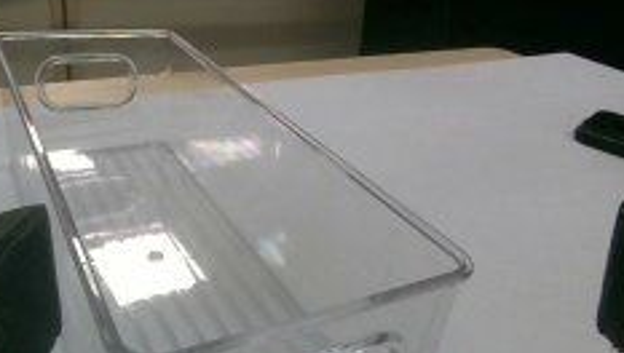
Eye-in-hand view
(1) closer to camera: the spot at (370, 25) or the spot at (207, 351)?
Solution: the spot at (207, 351)
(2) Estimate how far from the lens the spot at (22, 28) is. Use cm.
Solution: 140 cm
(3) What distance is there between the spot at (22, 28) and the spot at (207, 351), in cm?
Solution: 152 cm
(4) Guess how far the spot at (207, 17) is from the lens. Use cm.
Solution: 173 cm
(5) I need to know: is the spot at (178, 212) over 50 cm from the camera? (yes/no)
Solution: no
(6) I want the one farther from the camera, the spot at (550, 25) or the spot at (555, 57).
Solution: the spot at (550, 25)
